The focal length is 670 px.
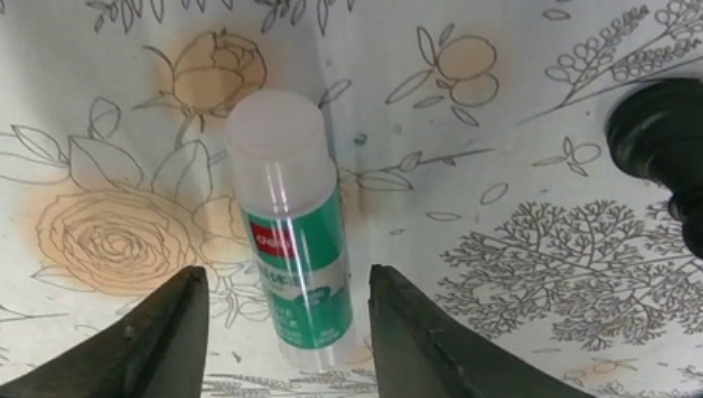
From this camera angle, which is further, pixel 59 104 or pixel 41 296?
pixel 41 296

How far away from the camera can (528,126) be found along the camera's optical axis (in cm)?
13.4

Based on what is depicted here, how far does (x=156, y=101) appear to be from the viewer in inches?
4.84

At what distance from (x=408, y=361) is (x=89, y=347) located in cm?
4.7

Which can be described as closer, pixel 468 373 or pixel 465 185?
pixel 468 373

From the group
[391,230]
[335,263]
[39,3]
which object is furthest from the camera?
[391,230]

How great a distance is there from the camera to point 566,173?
144mm

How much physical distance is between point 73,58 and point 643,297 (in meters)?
0.15

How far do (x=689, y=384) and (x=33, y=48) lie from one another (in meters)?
0.21

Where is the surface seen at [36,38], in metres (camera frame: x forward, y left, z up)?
(0.111, 0.054, 0.028)

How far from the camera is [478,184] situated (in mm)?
145

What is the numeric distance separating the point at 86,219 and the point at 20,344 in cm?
6.5

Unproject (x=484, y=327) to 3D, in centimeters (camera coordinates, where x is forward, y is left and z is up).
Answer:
(18.9, -3.6, -3.5)

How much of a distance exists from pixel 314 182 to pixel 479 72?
0.04m

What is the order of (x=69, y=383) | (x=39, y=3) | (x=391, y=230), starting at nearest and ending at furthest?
(x=69, y=383), (x=39, y=3), (x=391, y=230)

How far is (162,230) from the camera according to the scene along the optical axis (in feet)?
0.50

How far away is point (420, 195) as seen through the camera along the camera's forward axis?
0.482 ft

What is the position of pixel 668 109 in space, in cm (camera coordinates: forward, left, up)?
(12.4, -5.6, 1.6)

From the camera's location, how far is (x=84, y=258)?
0.16 m

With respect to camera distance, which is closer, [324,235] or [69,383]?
[69,383]

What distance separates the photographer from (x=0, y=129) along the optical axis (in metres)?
0.13

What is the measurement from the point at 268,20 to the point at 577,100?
0.196 ft

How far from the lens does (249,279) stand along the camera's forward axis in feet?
0.55
